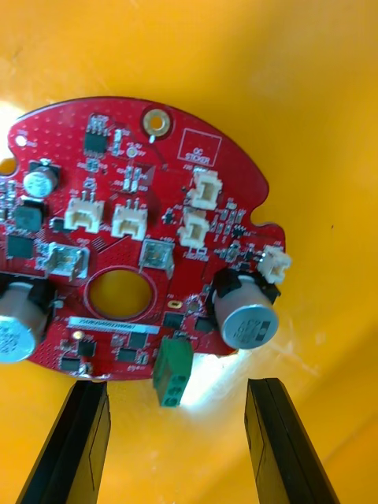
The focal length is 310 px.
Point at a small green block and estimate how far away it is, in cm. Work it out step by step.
Position in the image: (172, 378)
Opposite edges: (163, 406), (181, 333)
Apparent span = sqrt((181 - 163)^2 + (406 - 333)^2) = 75 px
Physical span ≈ 2.3 cm
Distance = focal length * physical span / apparent span = 310 * 2.3 / 75 = 9.5 cm
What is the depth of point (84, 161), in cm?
7.4
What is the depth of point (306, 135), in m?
0.094
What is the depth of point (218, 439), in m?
0.129
